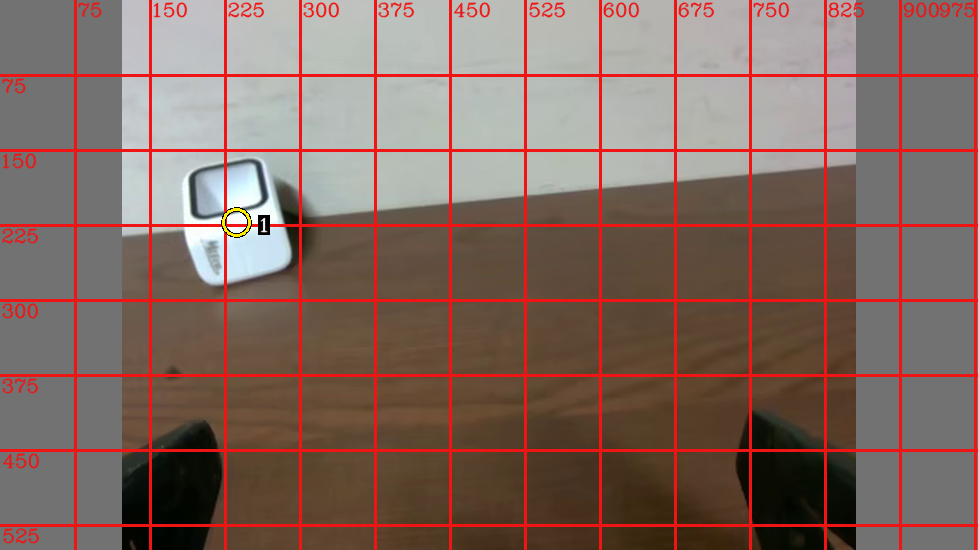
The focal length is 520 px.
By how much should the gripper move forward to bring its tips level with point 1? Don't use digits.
thirty-seven centimetres
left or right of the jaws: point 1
left
